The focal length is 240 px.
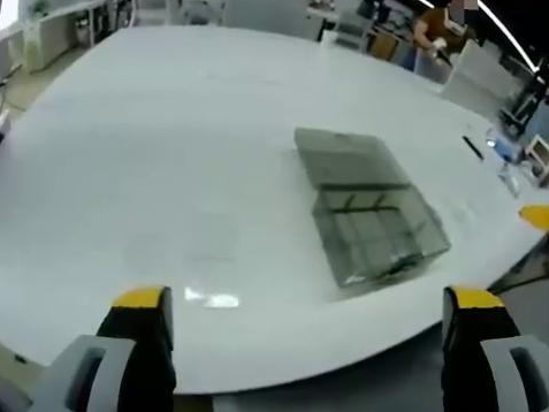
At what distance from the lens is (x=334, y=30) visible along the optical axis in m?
2.41

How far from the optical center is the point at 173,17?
5.236 feet

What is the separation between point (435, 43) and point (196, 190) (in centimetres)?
171.8

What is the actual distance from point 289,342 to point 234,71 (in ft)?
1.95

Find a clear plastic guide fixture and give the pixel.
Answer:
(376,231)

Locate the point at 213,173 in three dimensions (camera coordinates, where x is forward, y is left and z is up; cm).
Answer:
(32.6, 8.4, 4.4)

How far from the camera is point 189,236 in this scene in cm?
26.1

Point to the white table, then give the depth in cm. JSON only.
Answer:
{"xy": [154, 126], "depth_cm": 36.4}

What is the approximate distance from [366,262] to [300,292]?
9.5cm

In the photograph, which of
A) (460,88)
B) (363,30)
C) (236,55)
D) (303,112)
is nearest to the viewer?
(303,112)

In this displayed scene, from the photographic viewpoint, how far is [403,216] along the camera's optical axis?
0.34m

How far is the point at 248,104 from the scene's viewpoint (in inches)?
17.91

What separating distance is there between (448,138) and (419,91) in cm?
43.0

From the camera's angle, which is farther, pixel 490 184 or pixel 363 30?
pixel 363 30

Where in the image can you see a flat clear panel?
[347, 158]

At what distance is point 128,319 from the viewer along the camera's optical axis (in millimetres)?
77

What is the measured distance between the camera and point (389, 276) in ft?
0.90

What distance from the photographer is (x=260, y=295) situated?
237 mm

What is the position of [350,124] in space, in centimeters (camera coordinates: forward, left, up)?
(48.7, -16.2, 17.4)

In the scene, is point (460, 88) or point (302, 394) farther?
point (460, 88)
